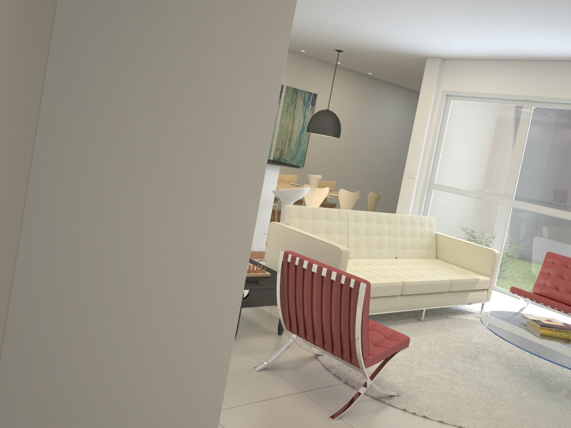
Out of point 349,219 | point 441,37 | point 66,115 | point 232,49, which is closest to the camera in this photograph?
point 66,115

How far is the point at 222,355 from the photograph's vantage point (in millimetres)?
2122

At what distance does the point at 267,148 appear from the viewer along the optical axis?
204 centimetres

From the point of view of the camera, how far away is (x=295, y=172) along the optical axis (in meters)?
11.2

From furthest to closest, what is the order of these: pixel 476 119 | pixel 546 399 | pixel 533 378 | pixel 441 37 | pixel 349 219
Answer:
1. pixel 476 119
2. pixel 441 37
3. pixel 349 219
4. pixel 533 378
5. pixel 546 399

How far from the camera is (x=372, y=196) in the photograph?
954 centimetres

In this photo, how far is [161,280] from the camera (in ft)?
6.17

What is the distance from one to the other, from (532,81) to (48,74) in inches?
284

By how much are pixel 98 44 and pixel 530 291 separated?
7.07 meters

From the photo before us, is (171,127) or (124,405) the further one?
(124,405)

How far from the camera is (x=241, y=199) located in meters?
2.01

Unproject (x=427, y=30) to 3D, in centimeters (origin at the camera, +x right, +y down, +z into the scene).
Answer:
(180, -231, 683)

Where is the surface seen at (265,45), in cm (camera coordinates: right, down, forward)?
(-7, -60, 193)

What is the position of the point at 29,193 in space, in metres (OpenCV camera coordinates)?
(-0.71, -0.06, 1.55)

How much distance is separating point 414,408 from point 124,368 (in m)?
2.30

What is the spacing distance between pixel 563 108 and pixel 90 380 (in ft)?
23.1

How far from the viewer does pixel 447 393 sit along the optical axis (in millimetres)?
3909

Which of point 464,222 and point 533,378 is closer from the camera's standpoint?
point 533,378

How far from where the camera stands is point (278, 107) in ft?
34.5

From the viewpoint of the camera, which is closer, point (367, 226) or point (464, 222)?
point (367, 226)

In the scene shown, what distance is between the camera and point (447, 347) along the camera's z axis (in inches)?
192

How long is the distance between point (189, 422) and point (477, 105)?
714 cm

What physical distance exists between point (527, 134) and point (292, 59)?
188 inches
